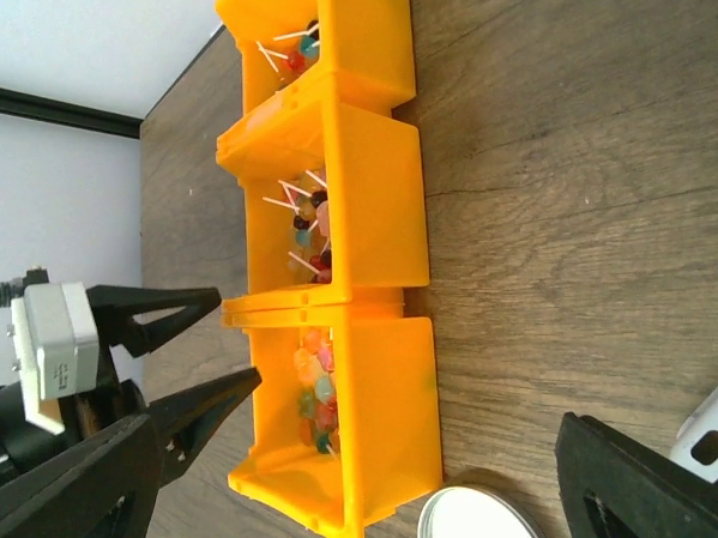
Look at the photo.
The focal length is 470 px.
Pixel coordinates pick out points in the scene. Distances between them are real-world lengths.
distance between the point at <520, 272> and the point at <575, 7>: 131 mm
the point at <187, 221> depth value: 598 mm
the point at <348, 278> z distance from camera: 240 mm
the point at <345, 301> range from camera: 238 mm
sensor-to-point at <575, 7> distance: 227 mm
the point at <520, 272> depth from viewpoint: 246 mm
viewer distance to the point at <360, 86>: 268 mm
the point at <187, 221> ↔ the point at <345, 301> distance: 426 mm
